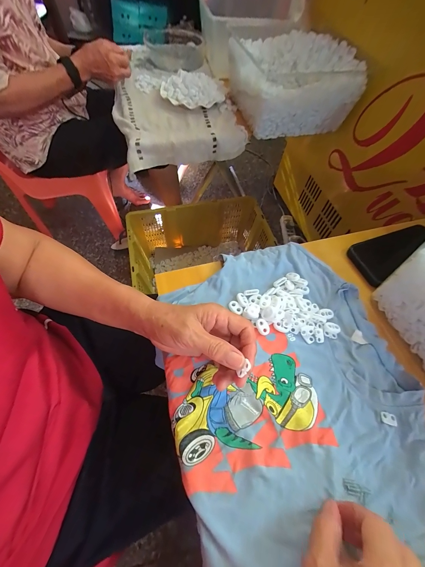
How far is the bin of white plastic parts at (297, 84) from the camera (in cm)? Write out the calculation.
Edges: (229, 80), (366, 80)
Physical size ≈ 37.9 cm
Size in the image = 366 - 229 = 137 px
Focal length ≈ 230 px
Depth = focal length × physical size / size in the image = 230 × 37.9 / 137 = 63.6 cm
